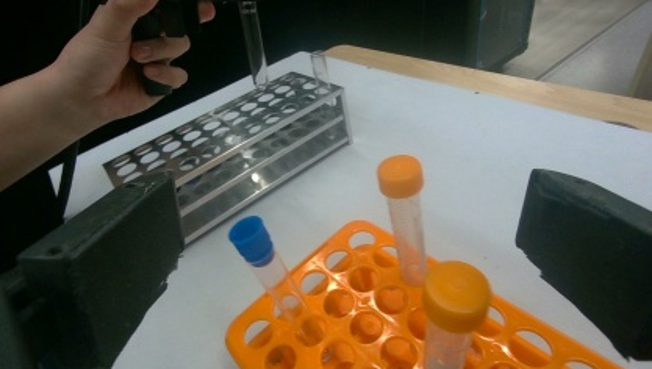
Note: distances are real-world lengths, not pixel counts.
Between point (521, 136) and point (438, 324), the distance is 32.6 centimeters.
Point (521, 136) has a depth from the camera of 36.5 centimeters.
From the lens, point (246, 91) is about 60.0 centimeters away.
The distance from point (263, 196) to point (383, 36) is 133.9 centimeters.
